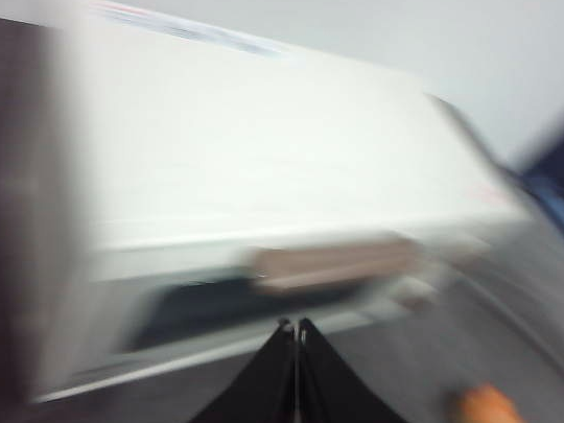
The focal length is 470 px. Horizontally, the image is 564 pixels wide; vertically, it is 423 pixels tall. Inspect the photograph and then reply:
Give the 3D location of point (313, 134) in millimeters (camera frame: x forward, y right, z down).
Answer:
(344, 23, -56)

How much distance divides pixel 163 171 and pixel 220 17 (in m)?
0.512

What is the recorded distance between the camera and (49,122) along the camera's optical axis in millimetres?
283

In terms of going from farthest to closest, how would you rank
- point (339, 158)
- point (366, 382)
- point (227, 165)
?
point (366, 382) → point (339, 158) → point (227, 165)

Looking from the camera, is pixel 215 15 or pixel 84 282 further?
pixel 215 15

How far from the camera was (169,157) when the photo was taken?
0.263 m

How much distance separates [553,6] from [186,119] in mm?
948

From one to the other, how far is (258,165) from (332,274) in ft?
0.264

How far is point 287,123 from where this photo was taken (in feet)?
1.111

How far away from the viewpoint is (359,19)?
79.2 cm

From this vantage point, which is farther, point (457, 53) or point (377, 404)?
point (457, 53)

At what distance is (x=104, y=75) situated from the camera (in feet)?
0.924

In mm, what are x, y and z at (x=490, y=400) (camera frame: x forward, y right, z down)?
(490, 218, 198)

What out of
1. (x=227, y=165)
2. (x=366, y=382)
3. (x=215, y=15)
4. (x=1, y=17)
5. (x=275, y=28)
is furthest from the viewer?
(x=275, y=28)

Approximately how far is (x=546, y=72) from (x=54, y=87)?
1156mm

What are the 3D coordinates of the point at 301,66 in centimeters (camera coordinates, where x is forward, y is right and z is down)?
(40.6, 1.7, -12.4)

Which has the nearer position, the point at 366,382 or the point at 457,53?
the point at 366,382

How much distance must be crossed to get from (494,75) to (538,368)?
0.675 meters

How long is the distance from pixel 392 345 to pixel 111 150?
40.2 centimetres

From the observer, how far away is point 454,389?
53.5 centimetres

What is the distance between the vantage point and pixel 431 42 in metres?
0.899

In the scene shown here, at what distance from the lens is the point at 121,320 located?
0.910 ft

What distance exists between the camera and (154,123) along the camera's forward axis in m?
0.274
